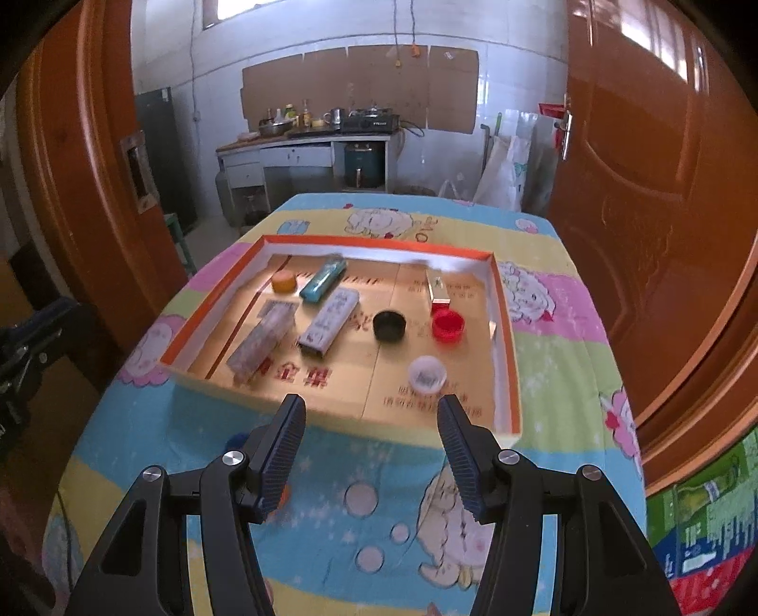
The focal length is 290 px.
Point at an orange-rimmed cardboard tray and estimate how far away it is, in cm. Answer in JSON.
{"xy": [359, 392], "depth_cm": 22.6}
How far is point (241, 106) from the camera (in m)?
1.705
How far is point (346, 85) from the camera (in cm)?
153.7
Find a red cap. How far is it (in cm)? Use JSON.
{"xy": [448, 326], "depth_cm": 26.5}
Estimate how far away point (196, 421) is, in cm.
20.3
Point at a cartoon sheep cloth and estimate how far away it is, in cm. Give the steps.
Location: (383, 223)
Endpoints: (347, 222), (420, 224)
Size in pixels = √((420 - 347)² + (224 - 222)²) = 73 px
Real size ≈ 11.6 cm
Depth = focal length · real size / size in pixels = 290 · 11.6 / 73 = 46.1 cm
